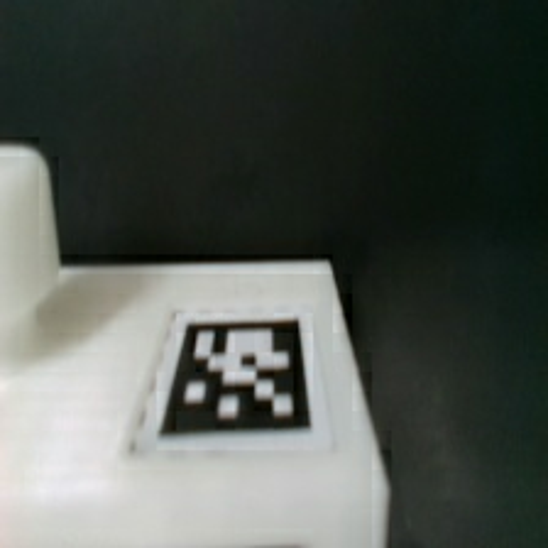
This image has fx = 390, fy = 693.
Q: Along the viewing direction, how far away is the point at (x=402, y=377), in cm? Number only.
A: 10
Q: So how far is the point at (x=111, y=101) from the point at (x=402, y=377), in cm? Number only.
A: 8
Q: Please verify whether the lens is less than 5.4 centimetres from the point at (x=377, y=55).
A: No
